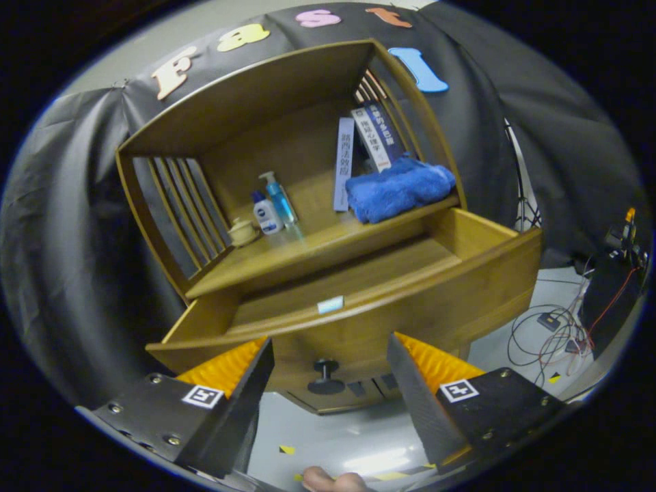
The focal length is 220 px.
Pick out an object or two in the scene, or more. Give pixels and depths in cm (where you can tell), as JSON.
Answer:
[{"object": "wooden cabinet", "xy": [270, 102], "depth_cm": 42.2}, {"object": "small cream jar", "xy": [242, 231], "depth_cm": 60.5}, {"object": "countertop", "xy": [298, 253], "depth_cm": 37.8}, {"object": "folded blue towel", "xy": [399, 187], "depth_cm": 34.3}, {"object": "blue pump bottle", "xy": [280, 198], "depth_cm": 60.8}, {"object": "dark round knob", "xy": [326, 377]}]

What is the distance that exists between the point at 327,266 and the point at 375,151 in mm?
328

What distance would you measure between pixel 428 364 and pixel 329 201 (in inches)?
25.17

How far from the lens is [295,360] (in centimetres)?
16.4

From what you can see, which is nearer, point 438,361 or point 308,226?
point 438,361

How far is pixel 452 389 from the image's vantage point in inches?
2.33

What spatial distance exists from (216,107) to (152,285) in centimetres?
71.5

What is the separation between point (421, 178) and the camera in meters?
0.34

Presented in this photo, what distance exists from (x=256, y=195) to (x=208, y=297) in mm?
344

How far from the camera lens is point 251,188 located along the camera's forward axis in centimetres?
66.1

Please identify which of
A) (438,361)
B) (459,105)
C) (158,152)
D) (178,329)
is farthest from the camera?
(459,105)

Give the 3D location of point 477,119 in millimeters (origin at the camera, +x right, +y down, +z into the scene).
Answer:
(606, -606, 617)

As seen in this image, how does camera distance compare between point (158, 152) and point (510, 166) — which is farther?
point (510, 166)

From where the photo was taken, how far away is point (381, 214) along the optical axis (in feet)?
1.16

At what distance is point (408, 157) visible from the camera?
0.42 m

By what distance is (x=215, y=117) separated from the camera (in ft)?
1.21

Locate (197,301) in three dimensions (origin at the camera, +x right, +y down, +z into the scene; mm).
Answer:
(-242, 116, 354)

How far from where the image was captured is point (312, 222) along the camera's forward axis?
55.5 centimetres
